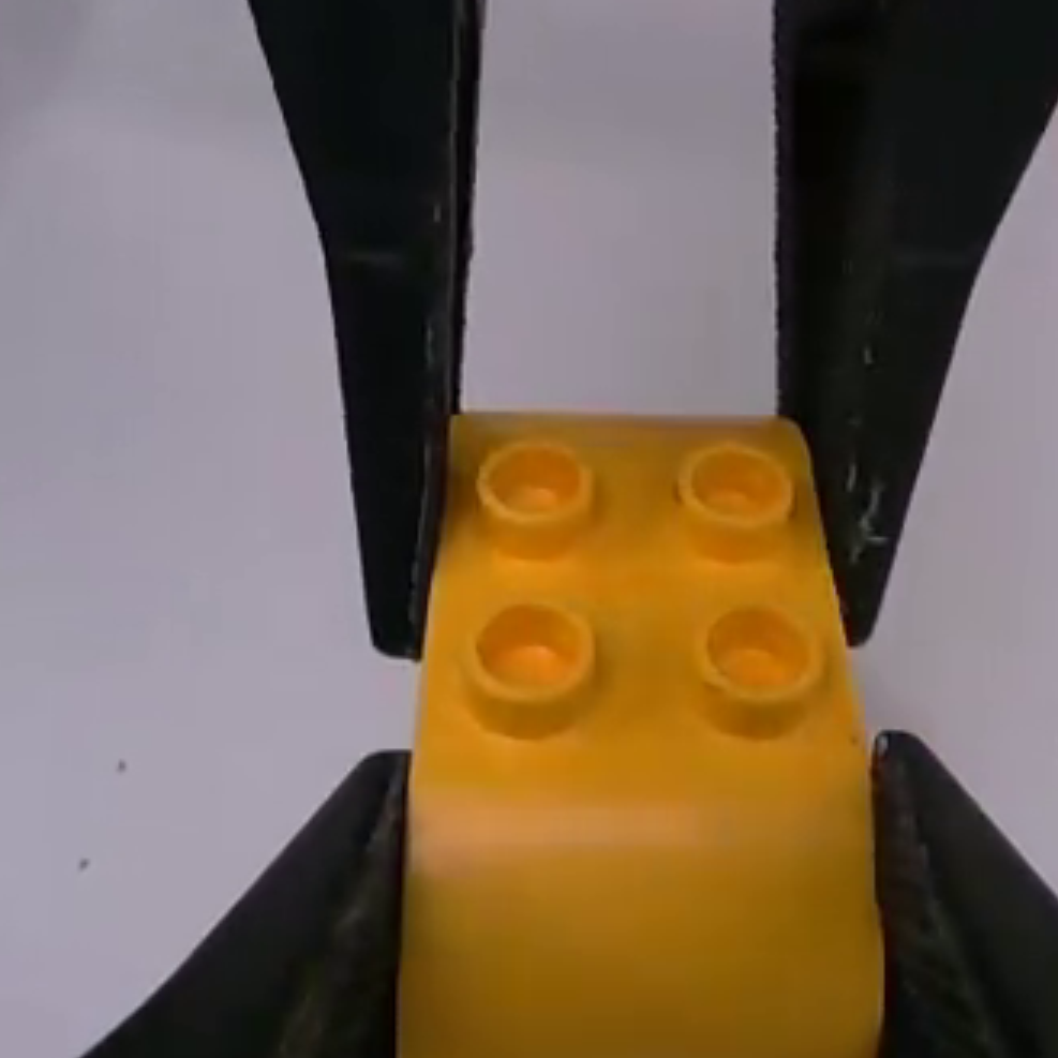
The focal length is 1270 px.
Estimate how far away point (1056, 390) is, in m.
0.319
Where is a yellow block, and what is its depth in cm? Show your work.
Location: (638, 821)
Opposite edges: (413, 762), (866, 762)
Apparent size = 866 - 413 = 453 px
Real size ~ 3.2 cm
Distance = focal length * real size / apparent size = 1270 * 3.2 / 453 = 9.0 cm
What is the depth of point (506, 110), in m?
0.373
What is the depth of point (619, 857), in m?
0.084
